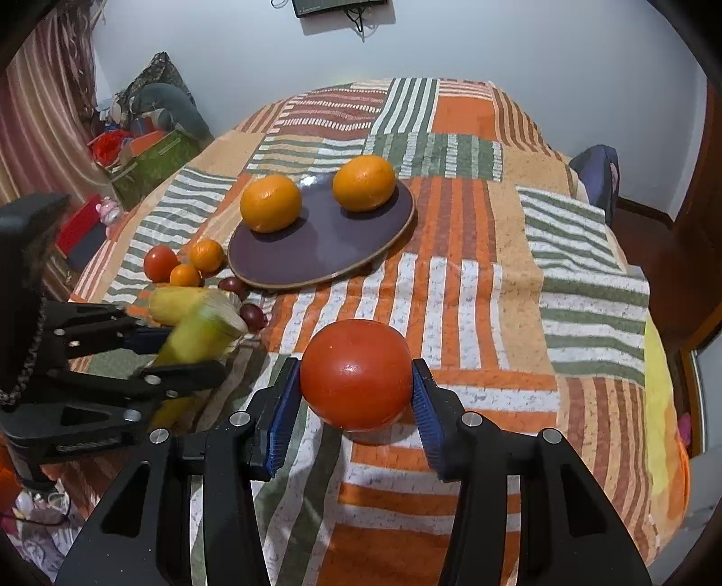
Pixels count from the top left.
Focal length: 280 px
### which is deeper pixel [264, 184] or pixel [182, 302]
pixel [264, 184]

### Given pixel [513, 113] and pixel [299, 250], return the one closer to the camera.
pixel [299, 250]

### Give me the depth of pixel [368, 83]. I need it in centimetres.
48.9cm

### How far does the camera sit from pixel [321, 77]? I need it in centimetres.
99.4cm

### Tell me the distance between the camera and pixel [445, 345]. I need it in centimetres.
16.9cm

